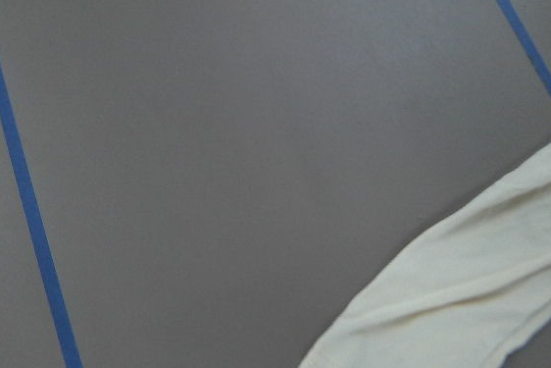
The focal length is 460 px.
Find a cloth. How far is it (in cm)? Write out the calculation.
Position in the image: (412, 349)
Opposite edges: (418, 237), (529, 337)
Apparent size = √((529 − 418)² + (337 − 237)²) = 149 px
True size ≈ 9.8 cm
Distance from the camera = focal length × true size / apparent size = 460 × 9.8 / 149 = 30.3 cm
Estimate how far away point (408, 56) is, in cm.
35.8
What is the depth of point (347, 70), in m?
0.354
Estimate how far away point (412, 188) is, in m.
0.335
